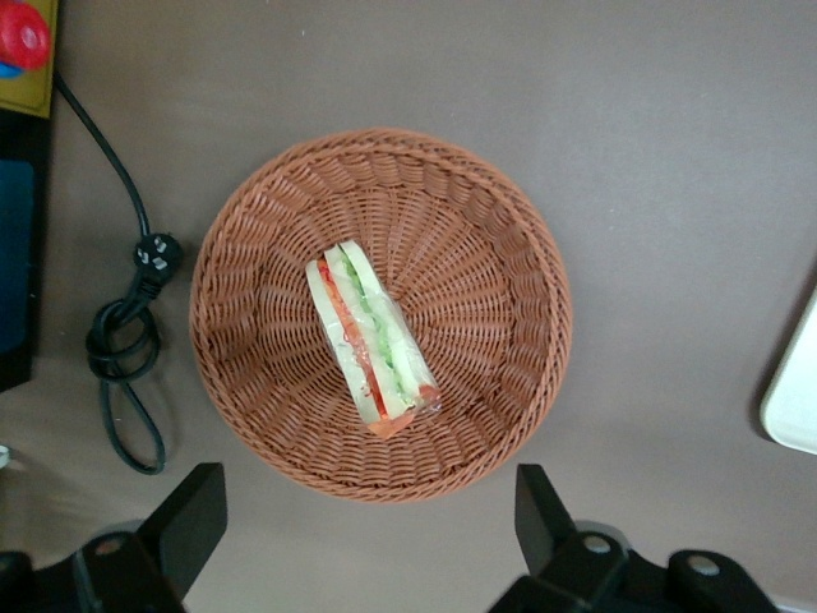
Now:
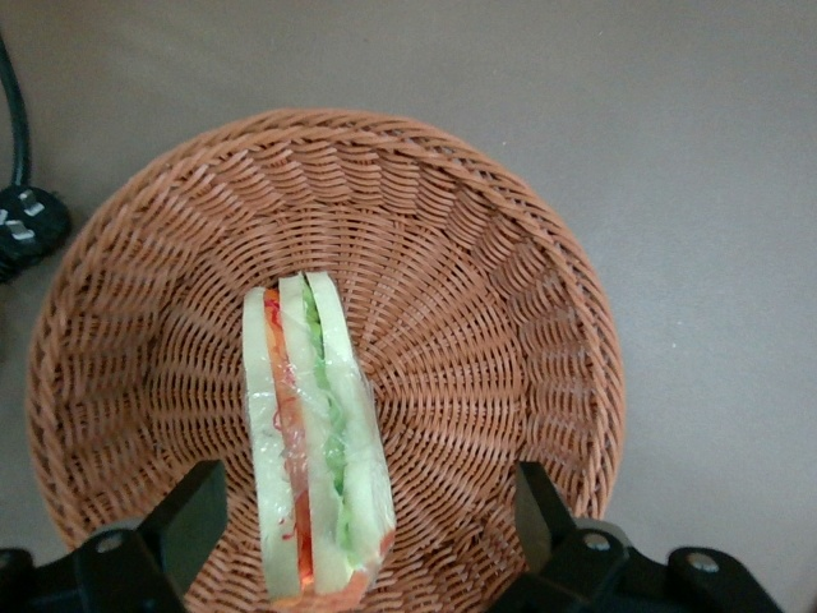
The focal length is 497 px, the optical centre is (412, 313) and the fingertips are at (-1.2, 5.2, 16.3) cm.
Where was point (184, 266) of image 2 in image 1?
[261, 259]
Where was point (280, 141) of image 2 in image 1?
[301, 165]
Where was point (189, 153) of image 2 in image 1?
[249, 189]
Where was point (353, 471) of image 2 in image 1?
[395, 353]
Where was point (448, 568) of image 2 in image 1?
[482, 414]
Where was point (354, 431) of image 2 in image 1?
[391, 332]
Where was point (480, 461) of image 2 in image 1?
[487, 340]
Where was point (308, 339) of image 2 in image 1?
[351, 285]
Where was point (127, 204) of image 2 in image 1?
[221, 231]
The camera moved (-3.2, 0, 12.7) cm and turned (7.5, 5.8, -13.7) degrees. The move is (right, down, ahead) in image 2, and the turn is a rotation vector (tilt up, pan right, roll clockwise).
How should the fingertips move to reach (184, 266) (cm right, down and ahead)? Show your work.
Match in image 1: (261, 259)
Lens distortion: small
Without the rotation = (261, 259) rotated by (-7.5, -5.8, 13.7) degrees = (216, 282)
Shift in x = 216 - 184 = 32 px
Pixels from centre = 216 - 412 = -196 px
Depth = (focal length * move right - pixels from centre * move ahead) / shift = (497 * (-3.2) - (-196) * 12.7) / 32 = (-1590.4 - (-2489.2)) / 32 = 898.8 / 32 = 28.1 cm
Right of the camera = (x - centre x) * depth / focal length = (184 - 412) * 28.1 / 497 = -12.9 cm
Down from the camera = (y - centre y) * depth / focal length = (266 - 313) * 28.1 / 497 = -2.7 cm
Offset = (right, down, depth) - fingertips = (-12.9, -2.7, 28.1) - (-1.2, 5.2, 16.3) = (-11.7, -7.9, 11.8) cm
Is that point where the fingertips would close? no
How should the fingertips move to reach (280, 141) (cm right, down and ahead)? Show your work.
Match in image 1: (301, 165)
Lens distortion: small
Without the rotation = (301, 165) rotated by (-7.5, -5.8, 13.7) degrees = (283, 203)
Shift in y = 203 - 141 = 62 px
Pixels from centre = 203 - 313 = -110 px
Depth = (focal length * move down - pixels from centre * move ahead) / shift = (497 * 0 - (-110) * 12.7) / 62 = (0 - (-1397)) / 62 = 1397 / 62 = 22.5 cm
Right of the camera = (x - centre x) * depth / focal length = (280 - 412) * 22.5 / 497 = -6.0 cm
Down from the camera = (y - centre y) * depth / focal length = (141 - 313) * 22.5 / 497 = -7.8 cm
Offset = (right, down, depth) - fingertips = (-6.0, -7.8, 22.5) - (-1.2, 5.2, 16.3) = (-4.8, -13.0, 6.2) cm
Is that point where the fingertips would close? no
